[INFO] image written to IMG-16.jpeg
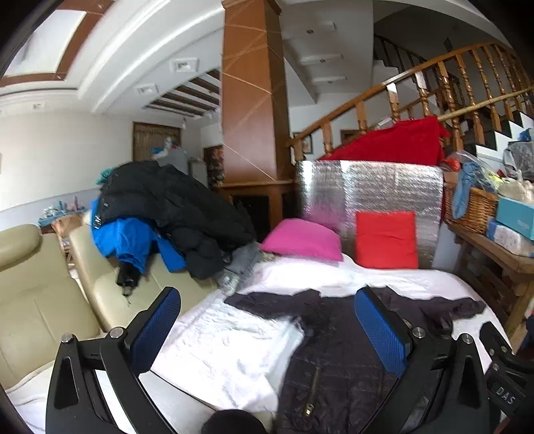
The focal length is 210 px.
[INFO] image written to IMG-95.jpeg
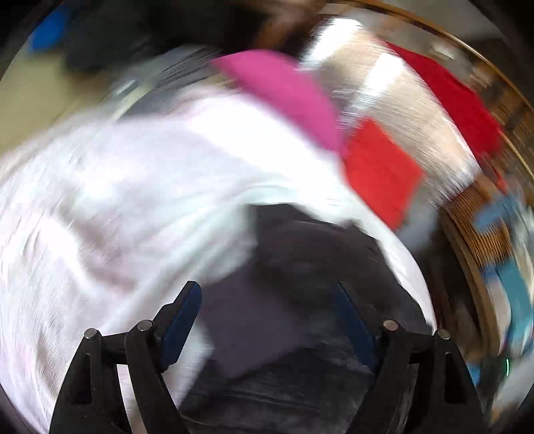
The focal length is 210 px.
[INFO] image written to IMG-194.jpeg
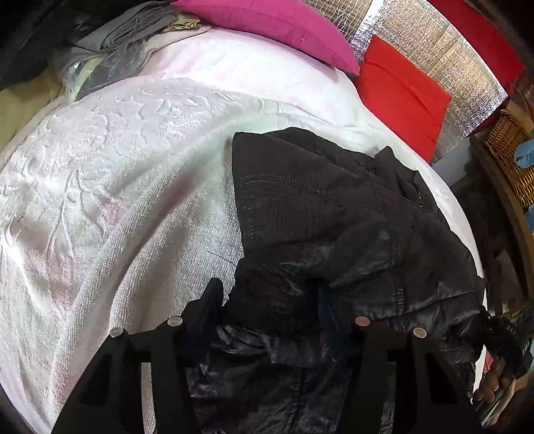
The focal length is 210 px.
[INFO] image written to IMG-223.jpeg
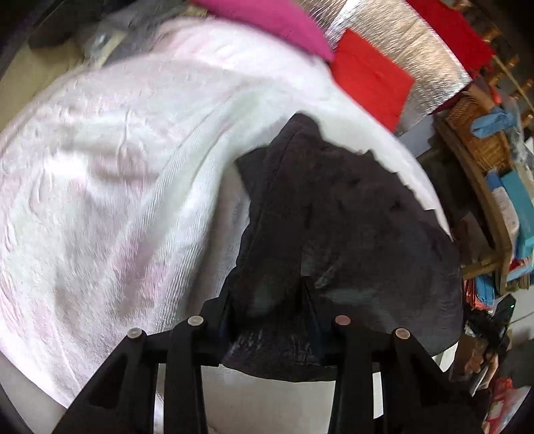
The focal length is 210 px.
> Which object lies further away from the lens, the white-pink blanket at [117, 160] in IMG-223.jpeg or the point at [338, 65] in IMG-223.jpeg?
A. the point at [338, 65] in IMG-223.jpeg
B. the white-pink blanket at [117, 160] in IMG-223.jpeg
A. the point at [338, 65] in IMG-223.jpeg
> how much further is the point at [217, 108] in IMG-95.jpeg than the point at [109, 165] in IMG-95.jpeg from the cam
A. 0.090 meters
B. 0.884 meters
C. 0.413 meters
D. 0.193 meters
D. 0.193 meters
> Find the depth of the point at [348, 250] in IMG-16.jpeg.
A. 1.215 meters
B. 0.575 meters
A. 1.215 meters
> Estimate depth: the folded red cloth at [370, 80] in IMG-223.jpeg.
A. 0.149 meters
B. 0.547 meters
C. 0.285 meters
B. 0.547 meters
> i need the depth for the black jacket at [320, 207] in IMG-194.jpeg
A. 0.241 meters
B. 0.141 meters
B. 0.141 meters
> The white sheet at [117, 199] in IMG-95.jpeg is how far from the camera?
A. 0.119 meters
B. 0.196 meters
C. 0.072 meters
B. 0.196 meters
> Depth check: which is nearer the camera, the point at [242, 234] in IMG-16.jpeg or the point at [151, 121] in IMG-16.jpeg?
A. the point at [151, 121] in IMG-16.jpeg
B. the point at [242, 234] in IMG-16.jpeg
B. the point at [242, 234] in IMG-16.jpeg
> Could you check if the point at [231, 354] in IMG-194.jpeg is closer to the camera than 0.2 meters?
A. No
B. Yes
B. Yes
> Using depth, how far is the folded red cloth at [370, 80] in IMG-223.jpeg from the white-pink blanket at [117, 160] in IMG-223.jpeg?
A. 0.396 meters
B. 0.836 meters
B. 0.836 meters
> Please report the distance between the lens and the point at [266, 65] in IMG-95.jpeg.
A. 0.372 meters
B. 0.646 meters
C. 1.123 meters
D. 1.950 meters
A. 0.372 meters
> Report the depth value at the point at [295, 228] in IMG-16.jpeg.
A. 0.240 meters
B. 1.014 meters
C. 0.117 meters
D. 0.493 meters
B. 1.014 meters
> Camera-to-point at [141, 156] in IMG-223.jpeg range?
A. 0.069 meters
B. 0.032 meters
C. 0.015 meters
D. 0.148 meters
D. 0.148 meters
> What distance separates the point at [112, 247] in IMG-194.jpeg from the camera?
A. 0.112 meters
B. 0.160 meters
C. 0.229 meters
A. 0.112 meters
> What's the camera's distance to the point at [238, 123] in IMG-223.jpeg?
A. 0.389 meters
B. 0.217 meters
B. 0.217 meters
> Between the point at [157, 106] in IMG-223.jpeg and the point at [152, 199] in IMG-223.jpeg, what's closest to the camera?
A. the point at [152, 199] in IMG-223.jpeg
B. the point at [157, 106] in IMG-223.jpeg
A. the point at [152, 199] in IMG-223.jpeg
